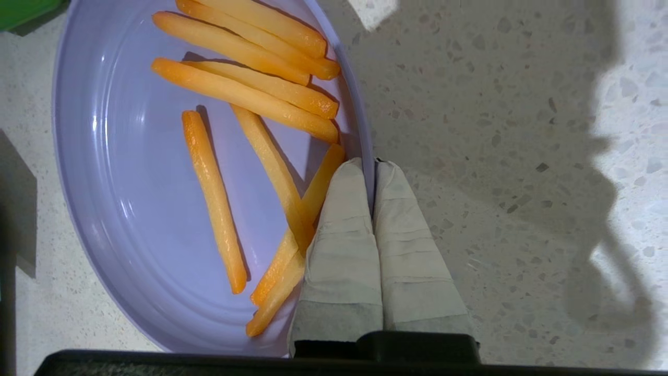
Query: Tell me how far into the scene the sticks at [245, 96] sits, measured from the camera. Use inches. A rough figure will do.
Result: 6
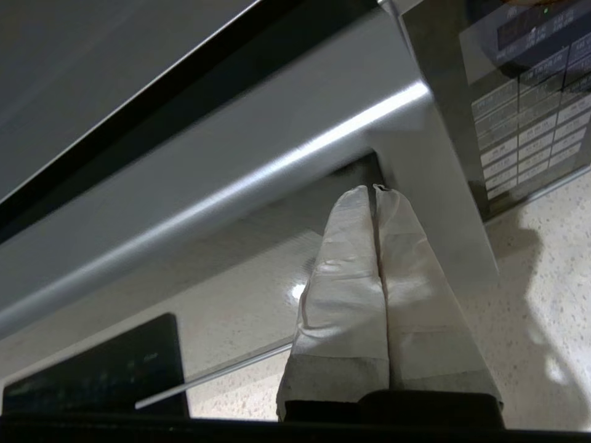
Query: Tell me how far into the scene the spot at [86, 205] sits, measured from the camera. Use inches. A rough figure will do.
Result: 6
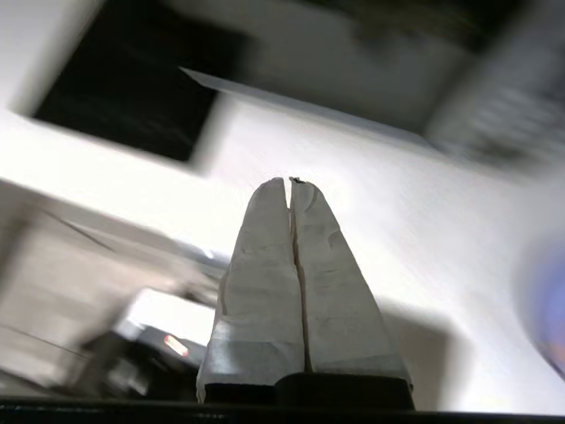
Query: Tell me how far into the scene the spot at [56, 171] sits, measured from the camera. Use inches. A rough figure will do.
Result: 21
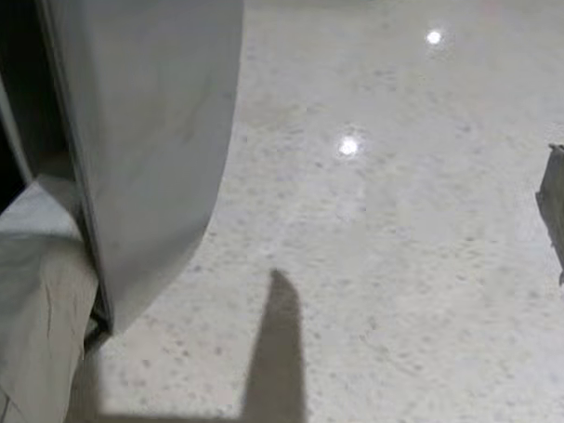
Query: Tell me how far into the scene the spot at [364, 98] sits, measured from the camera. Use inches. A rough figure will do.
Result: 13
